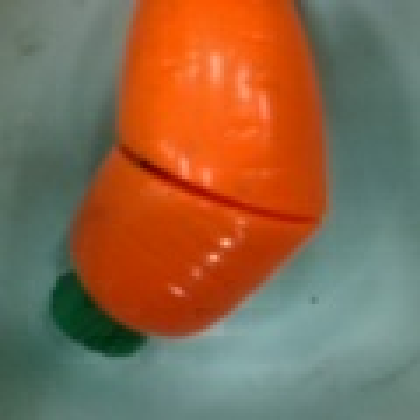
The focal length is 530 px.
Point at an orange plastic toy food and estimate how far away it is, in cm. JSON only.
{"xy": [215, 176], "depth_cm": 7.4}
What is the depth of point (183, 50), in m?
0.074
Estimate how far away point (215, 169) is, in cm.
7.4
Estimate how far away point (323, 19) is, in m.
0.096
